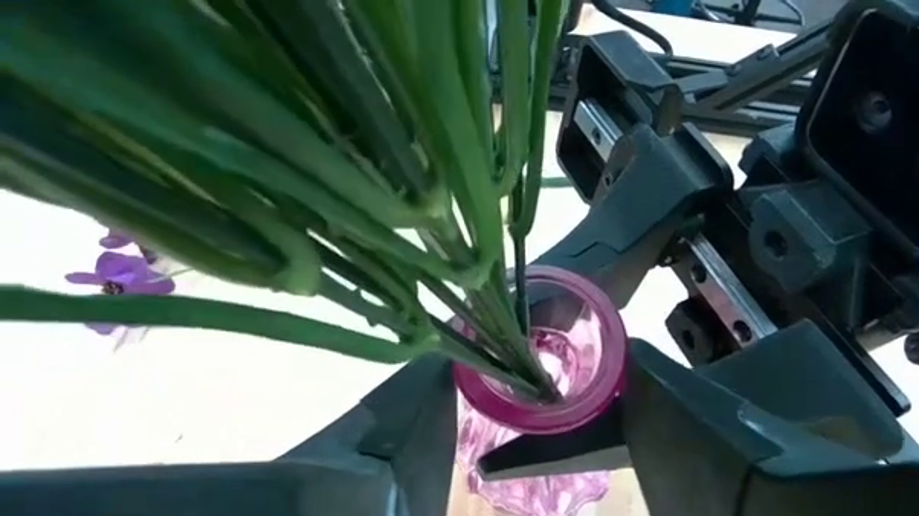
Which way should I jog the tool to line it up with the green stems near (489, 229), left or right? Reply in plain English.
In this image, the green stems near (489, 229) sits on the gripper's left.
